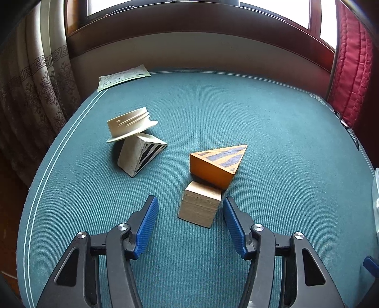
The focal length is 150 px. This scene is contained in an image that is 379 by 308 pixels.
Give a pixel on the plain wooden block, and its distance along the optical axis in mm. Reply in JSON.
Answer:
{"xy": [200, 206], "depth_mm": 112}

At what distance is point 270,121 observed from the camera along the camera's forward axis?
0.211 metres

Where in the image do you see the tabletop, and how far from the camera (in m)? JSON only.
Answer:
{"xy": [272, 142], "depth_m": 0.180}

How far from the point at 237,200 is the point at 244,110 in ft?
0.535

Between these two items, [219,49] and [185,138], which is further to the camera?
[219,49]

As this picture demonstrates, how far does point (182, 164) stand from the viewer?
155 mm

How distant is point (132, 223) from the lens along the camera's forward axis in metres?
0.080

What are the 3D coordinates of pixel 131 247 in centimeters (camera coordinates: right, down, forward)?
(-3.1, 4.7, 6.3)

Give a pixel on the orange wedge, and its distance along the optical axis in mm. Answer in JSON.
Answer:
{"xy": [217, 164], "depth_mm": 118}

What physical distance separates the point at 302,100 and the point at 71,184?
0.528m

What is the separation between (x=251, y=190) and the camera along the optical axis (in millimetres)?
136

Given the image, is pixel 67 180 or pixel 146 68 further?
pixel 146 68

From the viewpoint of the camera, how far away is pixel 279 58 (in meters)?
0.344

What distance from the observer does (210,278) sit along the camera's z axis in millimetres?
86

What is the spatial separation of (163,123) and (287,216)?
0.193m

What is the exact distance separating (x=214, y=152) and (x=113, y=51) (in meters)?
0.505

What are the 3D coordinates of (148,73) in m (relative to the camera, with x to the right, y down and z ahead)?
(-0.113, -0.235, 0.335)

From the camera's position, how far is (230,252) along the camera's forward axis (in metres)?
0.099

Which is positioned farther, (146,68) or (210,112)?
(146,68)

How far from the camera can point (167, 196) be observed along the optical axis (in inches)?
5.19
